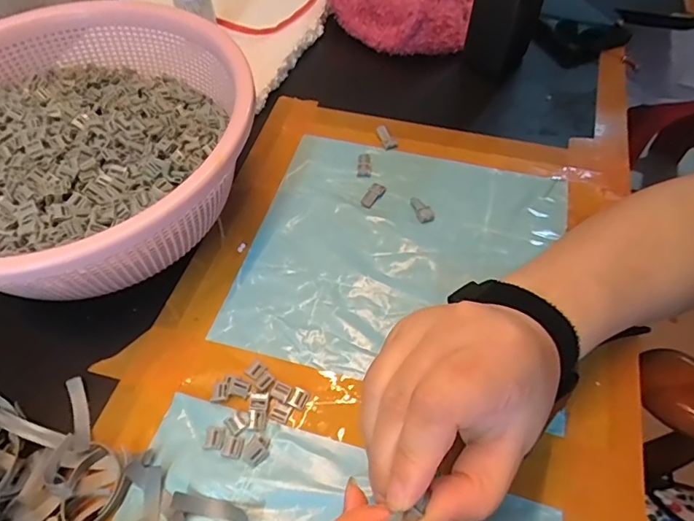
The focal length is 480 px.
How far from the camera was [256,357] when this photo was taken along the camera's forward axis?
0.334m

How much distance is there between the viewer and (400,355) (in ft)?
0.704

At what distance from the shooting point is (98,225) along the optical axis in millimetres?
318

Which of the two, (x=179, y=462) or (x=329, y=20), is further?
(x=329, y=20)

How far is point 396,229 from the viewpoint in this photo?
1.311ft

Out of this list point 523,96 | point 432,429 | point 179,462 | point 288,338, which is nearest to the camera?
point 432,429

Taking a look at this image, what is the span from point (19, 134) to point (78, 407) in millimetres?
213

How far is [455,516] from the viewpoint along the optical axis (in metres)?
0.195

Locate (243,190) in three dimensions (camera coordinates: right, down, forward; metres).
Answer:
(-0.093, -0.062, 0.427)

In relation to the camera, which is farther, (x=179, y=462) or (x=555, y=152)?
(x=555, y=152)

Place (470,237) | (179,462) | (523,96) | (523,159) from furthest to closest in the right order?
1. (523,96)
2. (523,159)
3. (470,237)
4. (179,462)

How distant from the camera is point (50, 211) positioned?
0.325 metres

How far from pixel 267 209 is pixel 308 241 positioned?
0.049 meters

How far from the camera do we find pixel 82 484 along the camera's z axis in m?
0.283

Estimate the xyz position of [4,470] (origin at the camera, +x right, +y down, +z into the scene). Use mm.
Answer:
(-204, 125, 278)

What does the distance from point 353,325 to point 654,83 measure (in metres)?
0.856

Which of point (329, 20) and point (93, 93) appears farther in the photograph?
point (329, 20)

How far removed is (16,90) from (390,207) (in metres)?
0.335

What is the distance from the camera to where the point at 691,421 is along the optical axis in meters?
0.412

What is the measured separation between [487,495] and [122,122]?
361 millimetres

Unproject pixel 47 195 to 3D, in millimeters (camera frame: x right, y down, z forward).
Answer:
(-208, -45, 325)

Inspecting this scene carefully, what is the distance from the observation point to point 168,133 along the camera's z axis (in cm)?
38.1

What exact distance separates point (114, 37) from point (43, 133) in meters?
0.119
